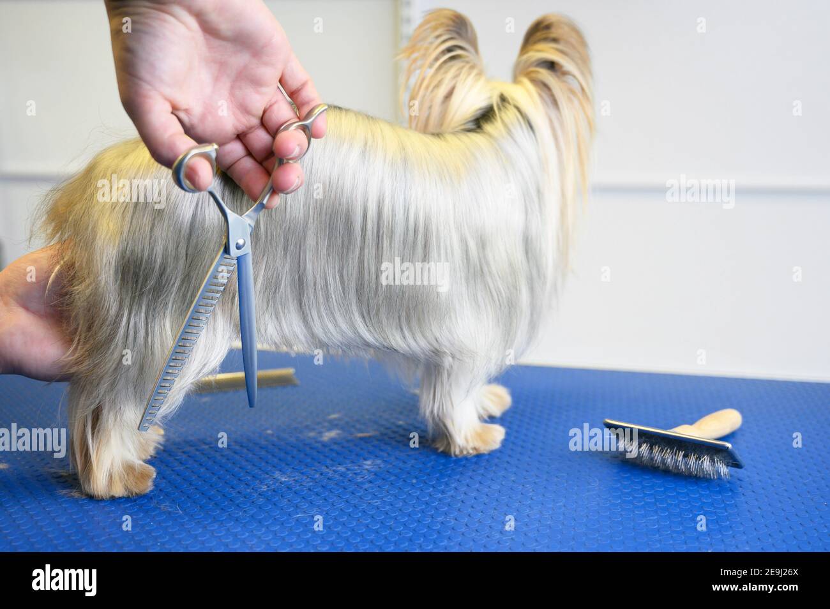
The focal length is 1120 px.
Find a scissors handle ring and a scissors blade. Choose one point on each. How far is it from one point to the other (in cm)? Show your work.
Scissors handle ring: at (304, 127), depth ≈ 57.6 cm
Scissors blade: at (188, 334), depth ≈ 56.9 cm
Offset across the image ≈ 12.0 cm
Depth offset = 57.6 − 56.9 = 0.7 cm
Distance = √(offset across the image² + depth offset²) = √(12.0² + 0.7²) = 12.0 cm
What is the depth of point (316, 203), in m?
0.614
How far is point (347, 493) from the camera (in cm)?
63.3
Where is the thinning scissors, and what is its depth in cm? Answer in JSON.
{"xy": [221, 278], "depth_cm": 56.3}
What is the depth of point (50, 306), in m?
0.619
